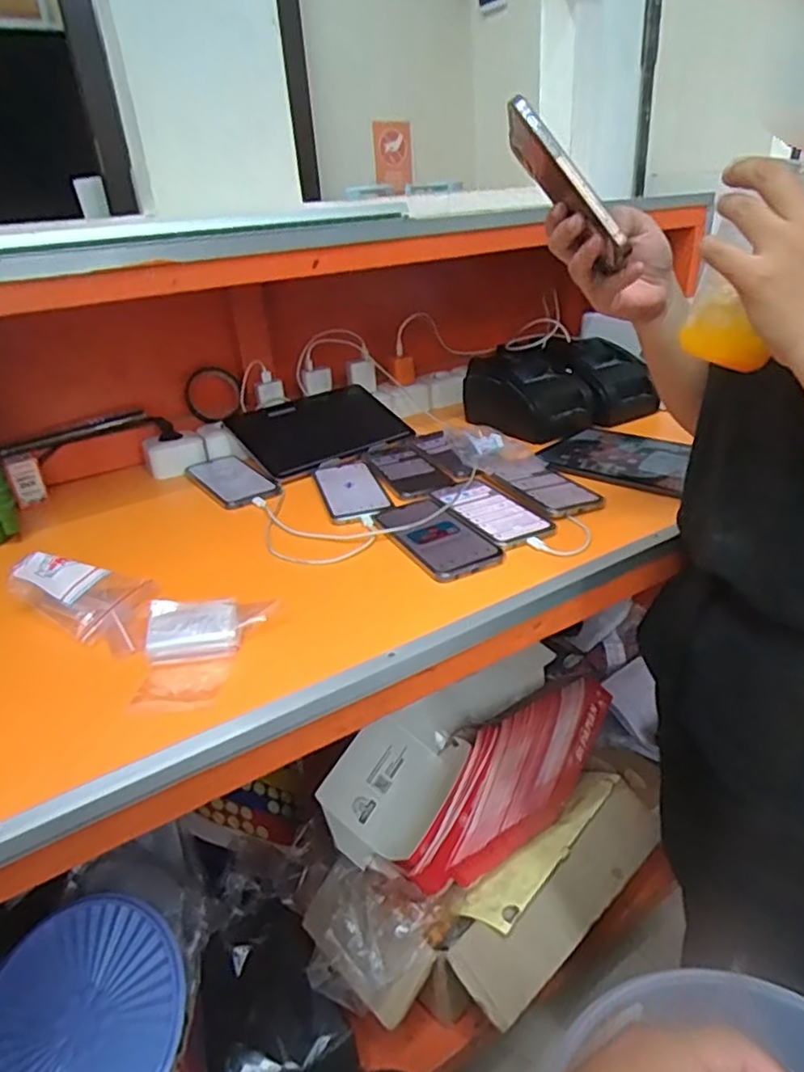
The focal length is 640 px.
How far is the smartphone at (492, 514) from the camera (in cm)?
74.9
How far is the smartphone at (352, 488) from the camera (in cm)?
85.6
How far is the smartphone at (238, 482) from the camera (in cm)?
90.0
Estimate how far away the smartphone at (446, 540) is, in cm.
70.4
